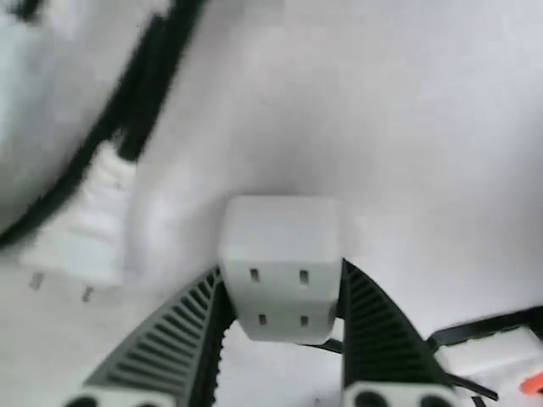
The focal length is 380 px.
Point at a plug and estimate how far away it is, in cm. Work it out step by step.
Position in the image: (280, 253)
Endpoints: (221, 268), (341, 271)
Apparent span = √((341 - 221)² + (271 - 268)²) = 120 px
True span ≈ 3.0 cm
Distance from the camera = focal length · true span / apparent span = 380 · 3.0 / 120 = 9.5 cm
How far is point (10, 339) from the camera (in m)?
0.128
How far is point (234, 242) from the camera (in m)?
0.095
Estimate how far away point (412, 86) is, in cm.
10.1
